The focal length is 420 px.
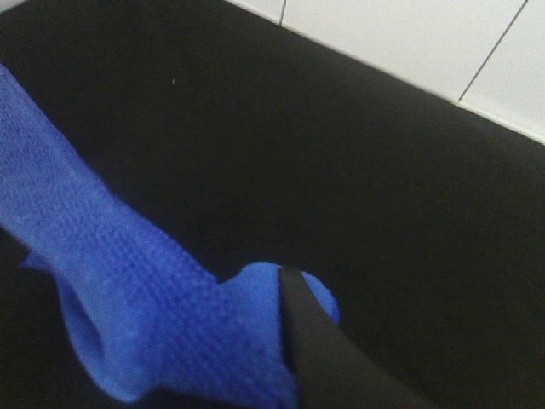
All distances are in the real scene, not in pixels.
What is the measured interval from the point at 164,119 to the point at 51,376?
0.373 m

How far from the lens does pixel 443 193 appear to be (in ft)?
2.170

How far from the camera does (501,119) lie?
78.9 cm

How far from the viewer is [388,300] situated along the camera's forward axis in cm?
53.2

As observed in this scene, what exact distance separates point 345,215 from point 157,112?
0.324 metres

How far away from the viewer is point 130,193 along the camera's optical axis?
55.6 cm

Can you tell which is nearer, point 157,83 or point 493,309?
point 493,309

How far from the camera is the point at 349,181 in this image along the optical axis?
2.111 feet

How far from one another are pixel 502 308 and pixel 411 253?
0.425ft

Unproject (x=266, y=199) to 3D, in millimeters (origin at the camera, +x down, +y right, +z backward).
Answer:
(14, -9, -592)

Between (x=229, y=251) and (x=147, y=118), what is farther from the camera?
(x=147, y=118)

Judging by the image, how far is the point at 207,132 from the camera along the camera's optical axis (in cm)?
65.0

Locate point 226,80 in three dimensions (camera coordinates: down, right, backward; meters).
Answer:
(-0.188, -0.080, -0.733)

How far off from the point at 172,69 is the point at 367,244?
0.432 meters

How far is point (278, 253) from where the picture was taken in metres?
0.542

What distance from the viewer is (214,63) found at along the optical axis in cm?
75.4
